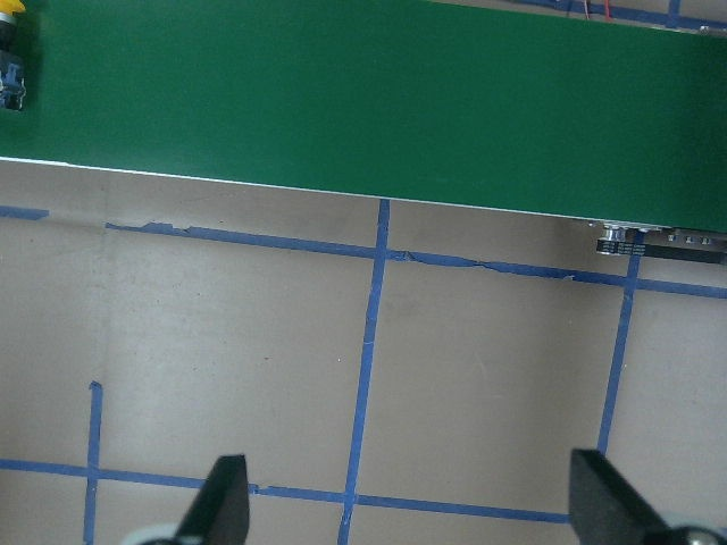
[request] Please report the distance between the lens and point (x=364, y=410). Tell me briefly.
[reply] 505 mm.
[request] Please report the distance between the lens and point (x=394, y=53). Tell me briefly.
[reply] Approximately 401 mm.
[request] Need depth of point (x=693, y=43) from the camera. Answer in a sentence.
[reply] Its depth is about 403 mm.
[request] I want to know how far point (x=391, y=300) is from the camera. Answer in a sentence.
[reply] I'd estimate 494 mm.
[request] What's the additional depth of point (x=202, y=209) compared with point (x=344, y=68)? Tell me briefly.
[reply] 79 mm more distance.
